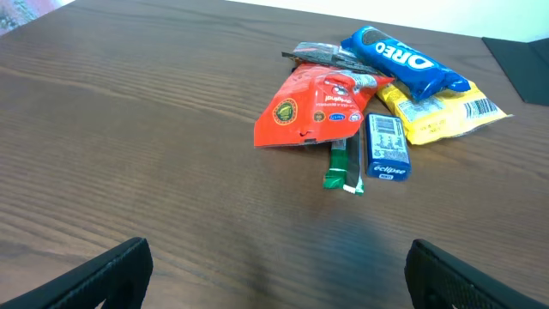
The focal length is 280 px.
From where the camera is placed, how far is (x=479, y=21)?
507 mm

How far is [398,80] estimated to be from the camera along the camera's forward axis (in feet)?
1.092

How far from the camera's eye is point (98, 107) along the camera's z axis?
0.334m

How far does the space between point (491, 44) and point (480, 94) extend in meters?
0.283

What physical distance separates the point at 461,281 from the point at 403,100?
29.0cm

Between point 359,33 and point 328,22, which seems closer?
point 359,33

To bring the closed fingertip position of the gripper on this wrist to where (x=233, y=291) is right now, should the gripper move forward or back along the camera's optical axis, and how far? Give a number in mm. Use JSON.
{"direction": "forward", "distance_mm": 108}

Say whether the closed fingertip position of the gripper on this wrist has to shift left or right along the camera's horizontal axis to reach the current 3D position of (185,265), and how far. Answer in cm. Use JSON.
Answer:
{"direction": "left", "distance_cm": 6.9}

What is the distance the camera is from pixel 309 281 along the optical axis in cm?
21.0

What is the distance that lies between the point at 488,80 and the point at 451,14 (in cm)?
17.5

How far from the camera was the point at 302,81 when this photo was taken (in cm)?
28.7

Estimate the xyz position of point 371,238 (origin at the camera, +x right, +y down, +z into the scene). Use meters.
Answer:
(0.081, 0.071, 0.236)

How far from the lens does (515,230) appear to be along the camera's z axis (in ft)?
0.810

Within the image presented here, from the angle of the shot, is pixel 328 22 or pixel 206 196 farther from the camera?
pixel 328 22

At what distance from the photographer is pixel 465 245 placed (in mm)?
235

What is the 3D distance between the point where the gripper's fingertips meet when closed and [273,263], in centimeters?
13.3

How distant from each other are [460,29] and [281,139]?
0.480 metres

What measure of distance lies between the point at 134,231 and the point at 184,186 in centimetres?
5.6

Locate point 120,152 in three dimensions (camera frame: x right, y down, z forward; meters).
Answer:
(-0.162, -0.003, 0.287)

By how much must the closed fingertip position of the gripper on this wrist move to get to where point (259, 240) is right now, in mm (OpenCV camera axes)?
(-13, 37, 135)

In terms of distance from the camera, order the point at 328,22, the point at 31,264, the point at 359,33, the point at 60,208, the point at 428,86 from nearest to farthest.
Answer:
the point at 31,264, the point at 60,208, the point at 428,86, the point at 359,33, the point at 328,22

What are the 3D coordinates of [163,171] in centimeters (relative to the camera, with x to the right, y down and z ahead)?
(-11.2, 1.6, 27.3)

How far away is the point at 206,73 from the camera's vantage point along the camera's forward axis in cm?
39.2

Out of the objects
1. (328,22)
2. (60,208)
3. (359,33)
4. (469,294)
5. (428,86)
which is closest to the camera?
(469,294)

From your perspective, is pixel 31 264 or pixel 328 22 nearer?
pixel 31 264

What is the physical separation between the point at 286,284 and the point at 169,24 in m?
0.478

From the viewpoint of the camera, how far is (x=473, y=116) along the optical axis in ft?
0.969
